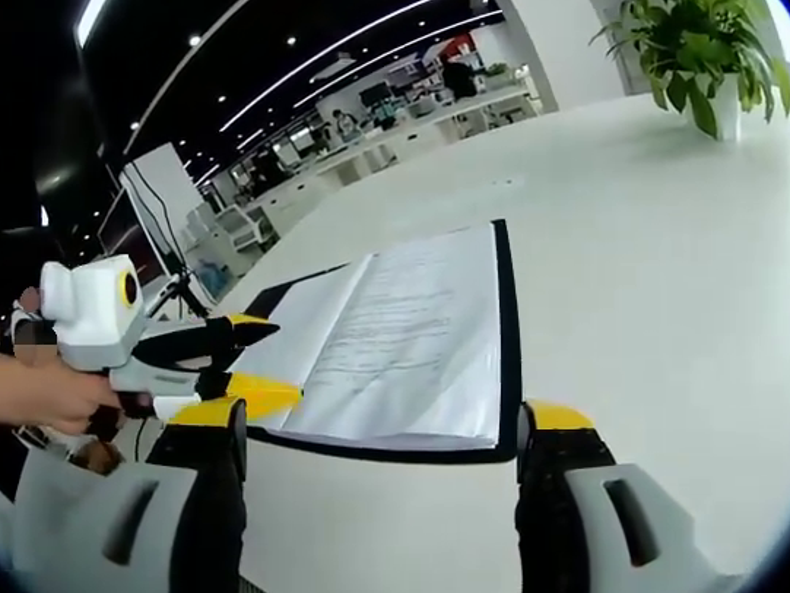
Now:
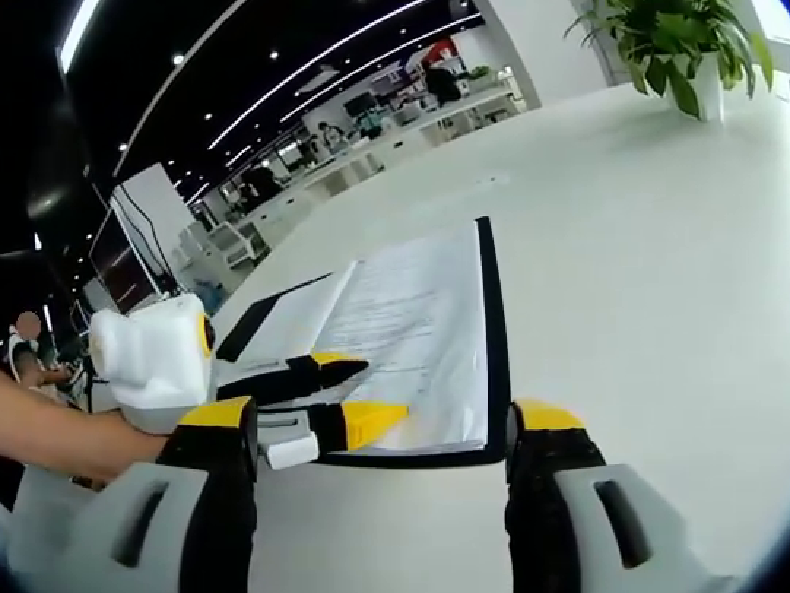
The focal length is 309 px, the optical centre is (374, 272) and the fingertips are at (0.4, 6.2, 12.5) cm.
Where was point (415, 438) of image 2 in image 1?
[427, 435]
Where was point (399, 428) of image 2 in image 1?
[411, 424]
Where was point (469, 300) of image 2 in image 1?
[484, 301]
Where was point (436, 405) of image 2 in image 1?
[448, 403]
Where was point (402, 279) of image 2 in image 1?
[418, 275]
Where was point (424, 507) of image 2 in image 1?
[433, 503]
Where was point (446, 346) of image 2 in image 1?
[459, 345]
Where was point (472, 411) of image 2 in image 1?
[484, 409]
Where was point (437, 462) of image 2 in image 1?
[448, 458]
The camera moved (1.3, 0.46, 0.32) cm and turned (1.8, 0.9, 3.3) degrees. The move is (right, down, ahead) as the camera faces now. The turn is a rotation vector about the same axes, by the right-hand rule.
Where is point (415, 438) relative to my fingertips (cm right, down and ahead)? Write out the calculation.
Same point in image 1: (427, 435)
Lens distortion: too large to triangulate
Estimated depth ≈ 17.3 cm
Right of the camera ≈ 2.5 cm
Down from the camera ≈ 10.4 cm
Offset = (right, down, depth) - fingertips = (2.5, 10.4, 17.3) - (0.4, 6.2, 12.5) = (2.1, 4.2, 4.8) cm
If I closed now, would that point be between the fingertips? no
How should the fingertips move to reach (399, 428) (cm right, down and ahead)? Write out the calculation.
Same point in image 1: (411, 424)
Lens distortion: too large to triangulate
Estimated depth ≈ 18.5 cm
Right of the camera ≈ 1.6 cm
Down from the camera ≈ 10.3 cm
Offset = (right, down, depth) - fingertips = (1.6, 10.3, 18.5) - (0.4, 6.2, 12.5) = (1.2, 4.1, 6.0) cm
If I closed now, would that point be between the fingertips? no
